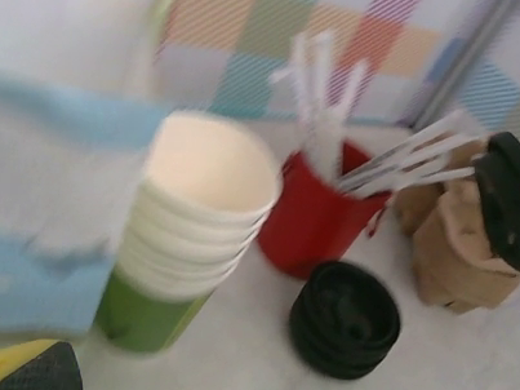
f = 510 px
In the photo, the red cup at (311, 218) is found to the left of the gripper.
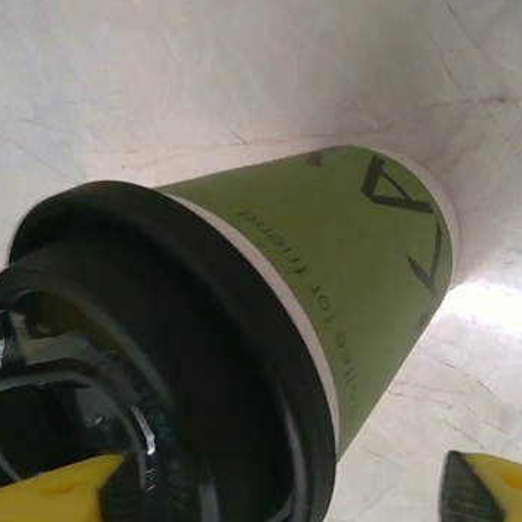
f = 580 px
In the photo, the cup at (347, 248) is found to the right of the gripper.
